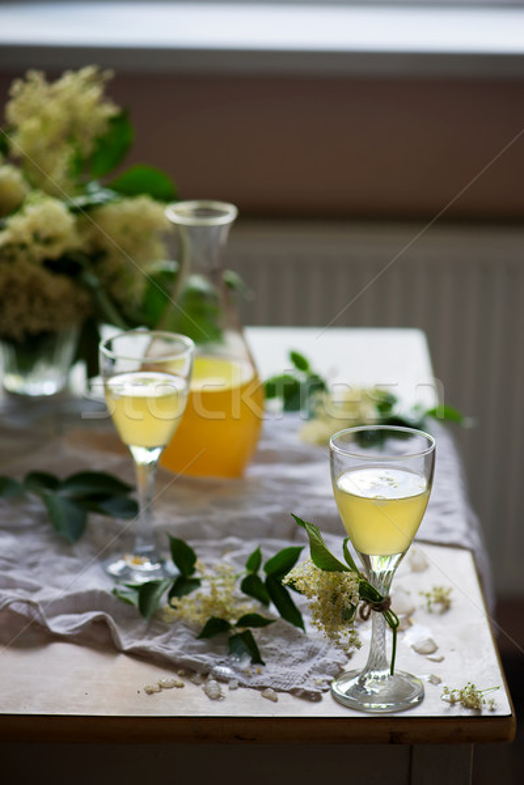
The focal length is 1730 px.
Q: So how far is the tall wine glass at column 380, row 540 from the glass carafe at column 216, row 352 in millimeters? A rough figure will do. Answer in JSON.
A: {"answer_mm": 301}
Q: At what distance from the camera does the glass carafe at column 216, row 352 appear in millimeters? A rough figure will do. Answer in JSON.
A: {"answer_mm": 1244}
Q: In this image, is the tall wine glass at column 380, row 540 over 1500 millimetres away from the camera? Answer in JSON.
A: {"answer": false}
Q: Looking at this photo, what's the depth of the elderflower sprig at column 220, row 595 in millimeters? A rough figure will do. Answer in JSON.
A: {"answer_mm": 1070}
